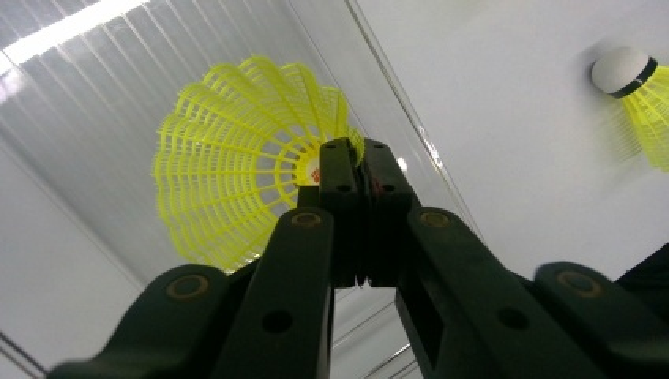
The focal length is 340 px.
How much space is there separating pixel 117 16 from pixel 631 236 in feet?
1.18

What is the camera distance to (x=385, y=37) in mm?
187

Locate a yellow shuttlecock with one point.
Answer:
(237, 172)

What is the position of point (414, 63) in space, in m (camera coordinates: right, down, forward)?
(0.045, -0.071, 0.193)

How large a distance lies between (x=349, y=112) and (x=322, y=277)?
14.2 centimetres

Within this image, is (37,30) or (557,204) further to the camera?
(557,204)

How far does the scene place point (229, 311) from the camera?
0.204 feet

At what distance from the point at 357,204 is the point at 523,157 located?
0.594 feet

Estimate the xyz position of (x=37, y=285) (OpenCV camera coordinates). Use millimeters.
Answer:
(-153, 49, 175)

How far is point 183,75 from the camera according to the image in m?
0.17

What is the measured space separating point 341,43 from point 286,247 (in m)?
0.14

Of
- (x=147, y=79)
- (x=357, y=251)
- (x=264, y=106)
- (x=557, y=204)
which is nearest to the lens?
(x=357, y=251)

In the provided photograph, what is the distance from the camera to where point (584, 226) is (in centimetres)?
24.5

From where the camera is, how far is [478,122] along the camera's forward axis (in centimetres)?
21.0

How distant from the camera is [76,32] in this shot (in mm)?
156

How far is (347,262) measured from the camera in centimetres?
8.6

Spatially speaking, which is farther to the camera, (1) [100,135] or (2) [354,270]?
(1) [100,135]

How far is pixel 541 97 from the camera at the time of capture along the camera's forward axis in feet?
0.71
